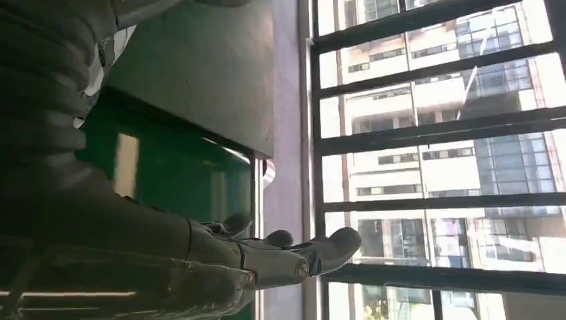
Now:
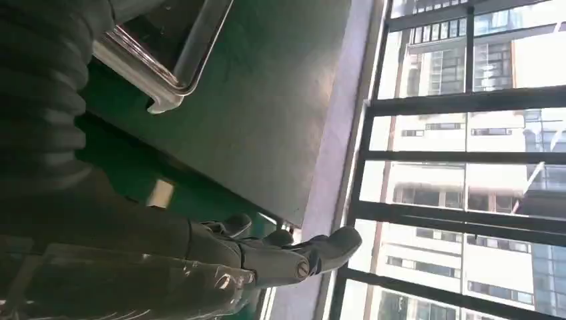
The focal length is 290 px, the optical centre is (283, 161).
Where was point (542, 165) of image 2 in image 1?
[475, 71]
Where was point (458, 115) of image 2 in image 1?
[398, 40]
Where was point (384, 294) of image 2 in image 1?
[361, 221]
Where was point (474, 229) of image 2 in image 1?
[427, 140]
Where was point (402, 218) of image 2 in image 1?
[363, 146]
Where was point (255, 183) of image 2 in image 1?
[220, 117]
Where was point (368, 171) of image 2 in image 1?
[324, 110]
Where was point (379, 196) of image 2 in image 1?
[339, 131]
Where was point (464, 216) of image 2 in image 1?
[416, 131]
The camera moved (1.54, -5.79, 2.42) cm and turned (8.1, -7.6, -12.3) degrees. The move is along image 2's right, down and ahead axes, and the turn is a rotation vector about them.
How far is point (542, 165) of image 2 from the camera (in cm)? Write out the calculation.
Same point in image 1: (475, 71)
Lens distortion: small
Corrected for the turn = (475, 71) rotated by (-8.1, 7.6, 12.3) degrees = (542, 157)
Disparity in y = 157 - 165 = -8 px, too small to triangulate
Depth ≈ 210.7 cm
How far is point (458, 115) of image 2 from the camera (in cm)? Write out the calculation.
Same point in image 1: (398, 40)
Lens distortion: small
Corrected for the turn = (398, 40) rotated by (-8.1, 7.6, 12.3) degrees = (459, 111)
Disparity in y = 111 - 115 = -4 px, too small to triangulate
Depth ≈ 255.7 cm
